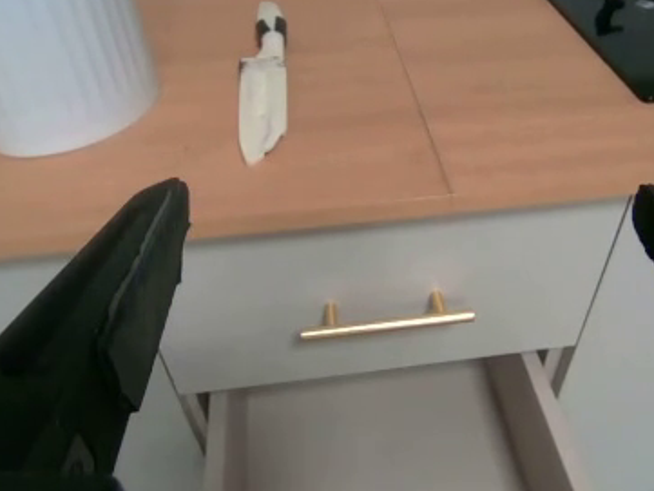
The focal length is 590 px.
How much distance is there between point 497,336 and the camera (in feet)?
1.570

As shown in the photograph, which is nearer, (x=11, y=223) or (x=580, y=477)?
(x=11, y=223)

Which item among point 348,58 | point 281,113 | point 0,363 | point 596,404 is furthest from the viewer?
point 596,404

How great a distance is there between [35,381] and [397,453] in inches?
21.79

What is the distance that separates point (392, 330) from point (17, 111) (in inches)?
11.18

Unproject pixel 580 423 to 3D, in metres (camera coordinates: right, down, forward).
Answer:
(0.254, 0.180, 0.598)

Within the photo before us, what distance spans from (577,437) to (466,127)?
0.396m

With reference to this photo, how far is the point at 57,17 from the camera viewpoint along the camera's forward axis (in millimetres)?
357

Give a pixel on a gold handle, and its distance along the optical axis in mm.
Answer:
(384, 321), 432 mm

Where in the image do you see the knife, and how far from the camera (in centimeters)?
(263,93), 43.1 centimeters

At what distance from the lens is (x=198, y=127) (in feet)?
1.382

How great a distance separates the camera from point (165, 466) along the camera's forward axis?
0.590m

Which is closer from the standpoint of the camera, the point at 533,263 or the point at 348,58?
the point at 533,263

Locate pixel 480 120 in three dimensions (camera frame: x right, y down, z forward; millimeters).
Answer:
(105, -87, 406)

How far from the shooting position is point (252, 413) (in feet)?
2.057

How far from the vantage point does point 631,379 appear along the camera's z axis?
0.547 metres

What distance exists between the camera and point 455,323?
42.6 cm

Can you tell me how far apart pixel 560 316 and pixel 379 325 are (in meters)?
0.152

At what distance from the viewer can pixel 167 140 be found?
0.412m
